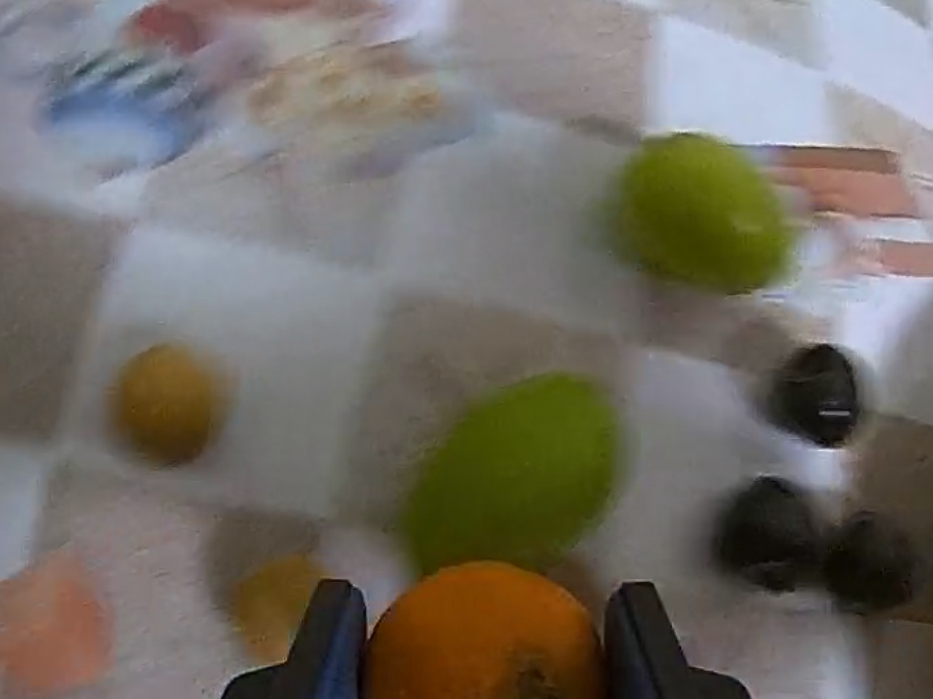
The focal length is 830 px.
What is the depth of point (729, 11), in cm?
26.0
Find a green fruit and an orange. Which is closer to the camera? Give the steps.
Green fruit: at (524, 473), depth ~ 16.0 cm
Orange: at (486, 692), depth ~ 10.7 cm
Compare the depths: 10.7 < 16.0
Closer: orange
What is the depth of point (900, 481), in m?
0.218
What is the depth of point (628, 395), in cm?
20.6
